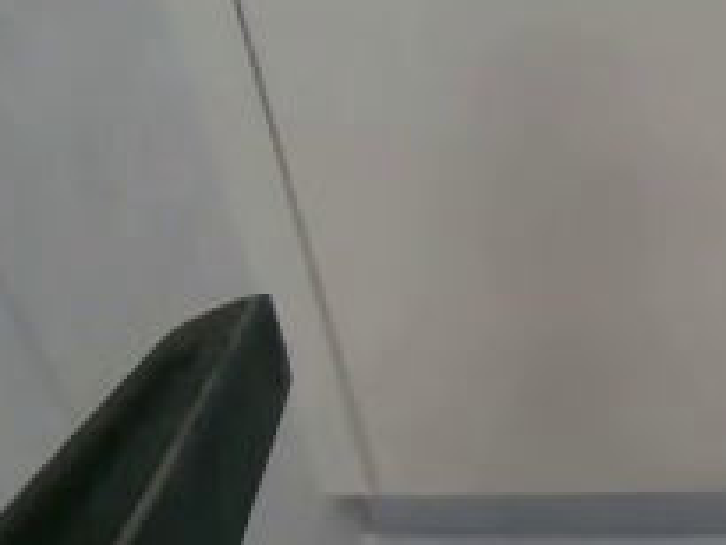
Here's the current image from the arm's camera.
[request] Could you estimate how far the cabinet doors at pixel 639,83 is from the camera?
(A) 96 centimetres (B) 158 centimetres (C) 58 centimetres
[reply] C
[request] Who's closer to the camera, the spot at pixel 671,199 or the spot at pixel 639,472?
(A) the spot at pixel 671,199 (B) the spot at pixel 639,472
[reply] A
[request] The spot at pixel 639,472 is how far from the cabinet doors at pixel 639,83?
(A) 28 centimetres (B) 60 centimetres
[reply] A
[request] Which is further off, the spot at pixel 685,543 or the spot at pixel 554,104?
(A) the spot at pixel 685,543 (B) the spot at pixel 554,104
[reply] A
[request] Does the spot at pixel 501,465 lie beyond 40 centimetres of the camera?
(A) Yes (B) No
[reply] A
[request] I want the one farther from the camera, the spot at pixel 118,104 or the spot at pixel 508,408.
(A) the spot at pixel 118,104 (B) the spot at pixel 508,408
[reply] B
